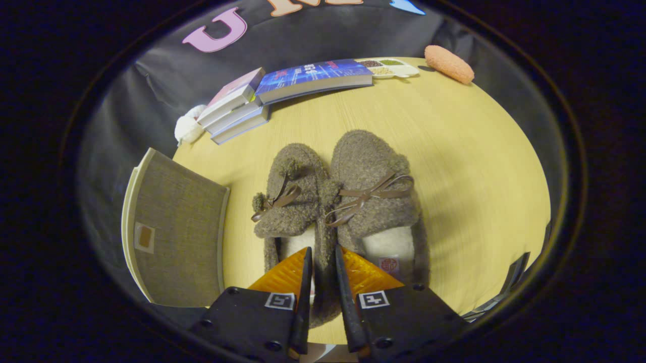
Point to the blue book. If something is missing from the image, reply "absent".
(315,78)
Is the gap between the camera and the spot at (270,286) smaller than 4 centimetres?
No.
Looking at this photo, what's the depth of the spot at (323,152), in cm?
Around 25.2 centimetres.
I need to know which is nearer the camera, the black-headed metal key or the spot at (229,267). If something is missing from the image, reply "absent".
absent
